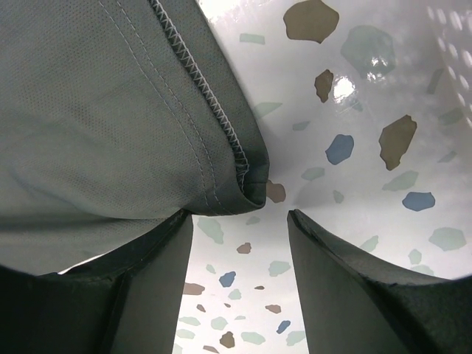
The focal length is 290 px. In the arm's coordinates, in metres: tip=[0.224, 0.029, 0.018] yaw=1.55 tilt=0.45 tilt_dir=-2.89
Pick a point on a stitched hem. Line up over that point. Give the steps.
Stitched hem: pixel (171, 32)
Going straight down, the gripper lands at: (240, 211)
Gap right in the image: about -0.030 m
Gap up in the image: about 0.085 m
Image right, in the arm's axes = (cos(yaw), sin(yaw)) = (cos(1.55), sin(1.55)) = (0.021, 1.000)
Image up, in the arm's axes = (-sin(yaw), cos(yaw)) = (-1.000, 0.021)
Move = gap right * image right + gap up * image up = -0.030 * (0.021, 1.000) + 0.085 * (-1.000, 0.021) = (-0.086, -0.028) m
Target = tip + move = (0.224, 0.029) + (-0.086, -0.028) = (0.138, 0.001) m
Length of the move = sqrt((-0.086)^2 + (-0.028)^2) = 0.090 m
Already lined up (within 0.02 m)? 0.090 >= 0.02, so no
